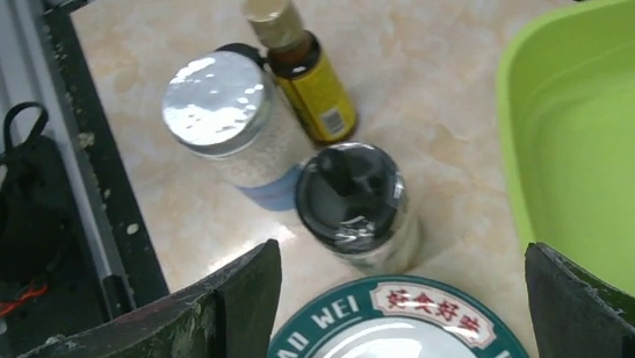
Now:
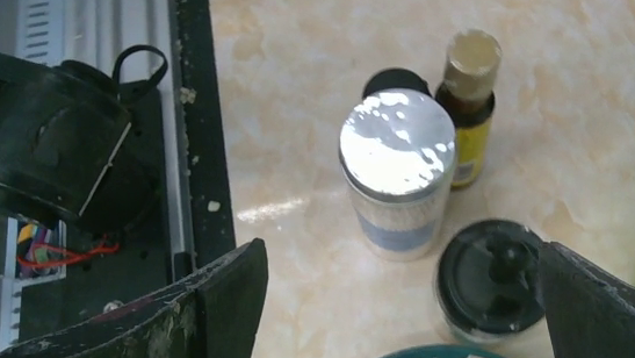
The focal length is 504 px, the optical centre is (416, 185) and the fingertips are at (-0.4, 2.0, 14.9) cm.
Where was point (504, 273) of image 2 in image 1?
[342, 184]
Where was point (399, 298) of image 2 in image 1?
[313, 255]
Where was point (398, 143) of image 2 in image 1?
[213, 99]
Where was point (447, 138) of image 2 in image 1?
[254, 82]
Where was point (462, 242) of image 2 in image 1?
[310, 172]
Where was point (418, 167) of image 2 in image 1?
[233, 114]
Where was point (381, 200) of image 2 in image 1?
[215, 154]
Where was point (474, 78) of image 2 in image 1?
[272, 24]
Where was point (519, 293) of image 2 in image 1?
[366, 199]
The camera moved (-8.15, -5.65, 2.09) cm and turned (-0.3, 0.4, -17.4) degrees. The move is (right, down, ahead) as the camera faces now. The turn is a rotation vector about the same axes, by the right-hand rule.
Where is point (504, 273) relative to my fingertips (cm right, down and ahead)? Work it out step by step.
In image 1: (342, 184)
Lens distortion: small
Corrected for the turn = (342, 184) rotated by (0.3, -0.4, 17.4) degrees = (343, 159)
Parallax in x = 343 - 504 = -161 px
Pixels from centre = 343 - 416 = -73 px
Depth = (focal length * move right - pixels from centre * move ahead) / parallax = (504 * (-8.15) - (-73) * 2.09) / (-161) = (-4107.6 - (-152.57)) / (-161) = -3955.03 / (-161) = 24.6 cm
Right of the camera = (x - centre x) * depth / focal length = (504 - 416) * 24.6 / 504 = 4.3 cm
Down from the camera = (y - centre y) * depth / focal length = (273 - 185) * 24.6 / 504 = 4.3 cm
From the fingertips = (right, down, depth) - fingertips = (4.3, 4.3, 24.6) - (-0.4, 2.0, 14.9) = (4.7, 2.3, 9.7) cm
Would the fingertips close on that exact spot? no
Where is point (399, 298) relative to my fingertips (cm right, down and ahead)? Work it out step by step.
In image 1: (313, 255)
Lens distortion: small
Corrected for the turn = (313, 255) rotated by (0.3, -0.4, 17.4) degrees = (294, 218)
Parallax in x = 294 - 399 = -105 px
Pixels from centre = 294 - 416 = -122 px
Depth = (focal length * move right - pixels from centre * move ahead) / parallax = (504 * (-8.15) - (-122) * 2.09) / (-105) = (-4107.6 - (-254.98)) / (-105) = -3852.62 / (-105) = 36.7 cm
Right of the camera = (x - centre x) * depth / focal length = (399 - 416) * 36.7 / 504 = -1.2 cm
Down from the camera = (y - centre y) * depth / focal length = (298 - 185) * 36.7 / 504 = 8.2 cm
From the fingertips = (right, down, depth) - fingertips = (-1.2, 8.2, 36.7) - (-0.4, 2.0, 14.9) = (-0.8, 6.2, 21.8) cm
Would the fingertips close on that exact spot? no
